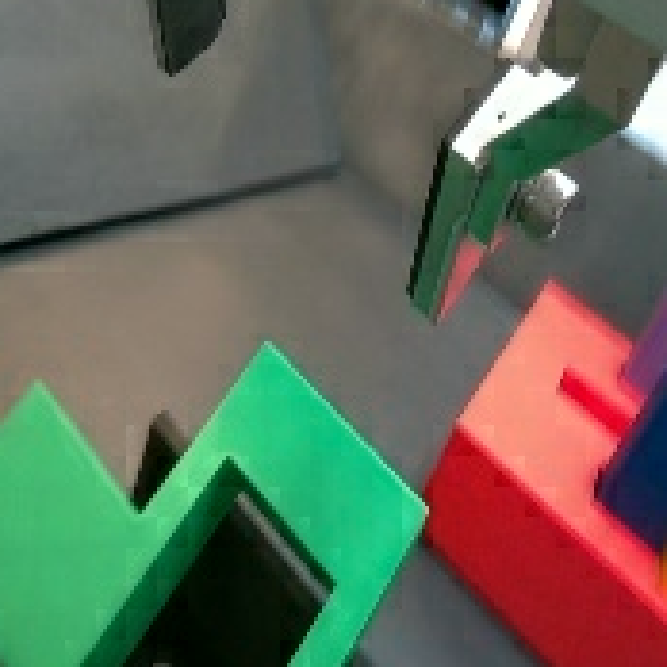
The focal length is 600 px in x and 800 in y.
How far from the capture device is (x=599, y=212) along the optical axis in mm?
531

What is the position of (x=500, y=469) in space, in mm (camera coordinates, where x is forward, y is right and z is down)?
(286, 75, 46)

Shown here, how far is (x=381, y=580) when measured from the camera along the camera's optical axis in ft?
0.537

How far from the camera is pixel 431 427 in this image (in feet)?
1.265

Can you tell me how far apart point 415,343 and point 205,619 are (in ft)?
0.879

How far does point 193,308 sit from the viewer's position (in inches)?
13.95

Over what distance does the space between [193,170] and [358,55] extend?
250 mm

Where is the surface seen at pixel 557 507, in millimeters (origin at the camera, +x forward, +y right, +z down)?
(281, 98, 57)

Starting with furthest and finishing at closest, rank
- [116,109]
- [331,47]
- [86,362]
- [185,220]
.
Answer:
[331,47]
[185,220]
[116,109]
[86,362]

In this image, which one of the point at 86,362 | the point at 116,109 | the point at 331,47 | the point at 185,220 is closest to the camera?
the point at 86,362

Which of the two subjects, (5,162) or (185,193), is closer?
(5,162)

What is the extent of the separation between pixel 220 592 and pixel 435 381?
24.8cm

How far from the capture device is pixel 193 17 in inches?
5.93

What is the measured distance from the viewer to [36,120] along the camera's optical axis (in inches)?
12.79

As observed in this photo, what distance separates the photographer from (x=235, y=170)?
1.548 ft

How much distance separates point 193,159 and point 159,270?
0.320 feet

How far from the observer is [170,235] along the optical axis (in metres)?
0.394

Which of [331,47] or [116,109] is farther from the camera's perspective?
[331,47]

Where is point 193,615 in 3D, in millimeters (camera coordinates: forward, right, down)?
(217, -51, 76)

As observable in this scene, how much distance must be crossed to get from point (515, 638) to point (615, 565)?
2.17 inches

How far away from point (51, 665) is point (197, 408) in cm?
15.2

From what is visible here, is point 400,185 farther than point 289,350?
Yes

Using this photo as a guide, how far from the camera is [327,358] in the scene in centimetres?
38.4
